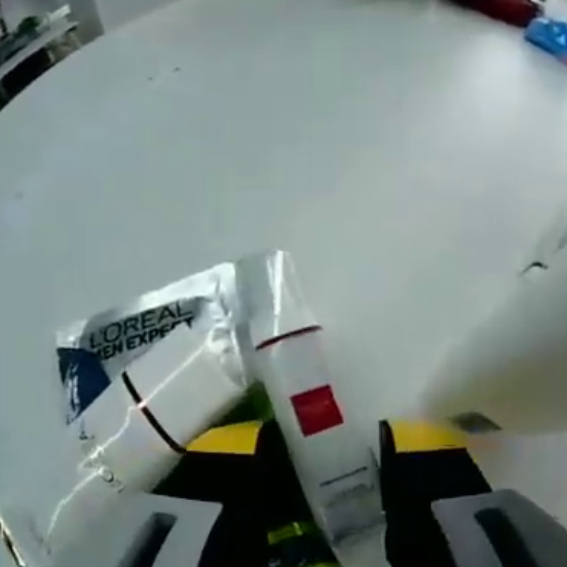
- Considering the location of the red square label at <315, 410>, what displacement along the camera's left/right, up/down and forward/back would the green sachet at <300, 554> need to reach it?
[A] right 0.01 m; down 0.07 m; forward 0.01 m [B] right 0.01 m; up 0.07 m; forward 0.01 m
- B
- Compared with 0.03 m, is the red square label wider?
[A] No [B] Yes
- A
